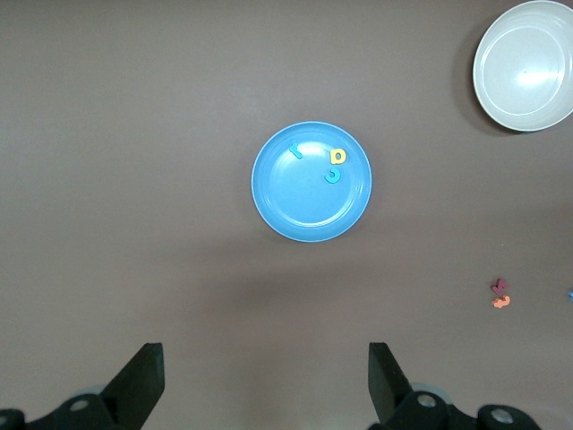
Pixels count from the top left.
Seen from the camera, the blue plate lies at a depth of 58.5 centimeters.
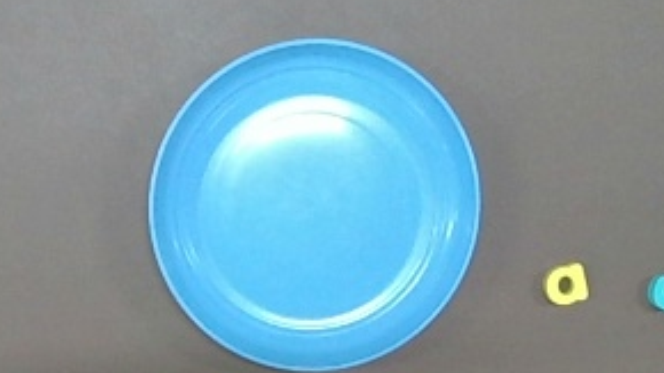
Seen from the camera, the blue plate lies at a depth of 54.4 centimeters.
